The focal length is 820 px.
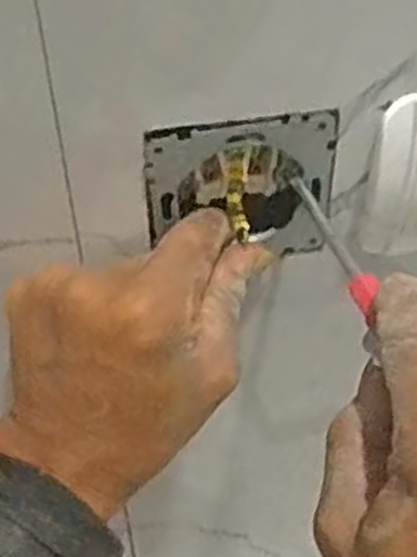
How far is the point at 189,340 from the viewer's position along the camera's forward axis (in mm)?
302

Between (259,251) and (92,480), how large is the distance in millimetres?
115

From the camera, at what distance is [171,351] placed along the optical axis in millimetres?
295

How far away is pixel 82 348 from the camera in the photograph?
11.69 inches

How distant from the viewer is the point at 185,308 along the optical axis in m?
0.297

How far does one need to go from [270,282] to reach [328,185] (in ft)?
0.183

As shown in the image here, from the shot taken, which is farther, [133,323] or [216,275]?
[216,275]

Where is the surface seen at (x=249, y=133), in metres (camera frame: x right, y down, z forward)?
(0.015, -0.052, 0.308)

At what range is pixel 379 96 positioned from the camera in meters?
0.309

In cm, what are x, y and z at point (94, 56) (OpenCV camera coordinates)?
(-6.7, -12.7, 48.6)

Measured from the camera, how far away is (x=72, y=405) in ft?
0.987

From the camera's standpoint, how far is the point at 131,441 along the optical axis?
0.304 metres

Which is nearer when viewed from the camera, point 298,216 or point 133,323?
point 133,323

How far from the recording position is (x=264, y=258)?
0.345 meters

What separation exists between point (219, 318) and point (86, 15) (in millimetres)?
224

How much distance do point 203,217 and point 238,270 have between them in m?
0.027

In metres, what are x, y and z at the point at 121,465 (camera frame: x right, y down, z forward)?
(-0.033, 0.071, 0.307)

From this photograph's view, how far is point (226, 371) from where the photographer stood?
32.4cm

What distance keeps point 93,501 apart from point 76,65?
27.4 centimetres

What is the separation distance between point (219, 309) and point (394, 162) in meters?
0.087
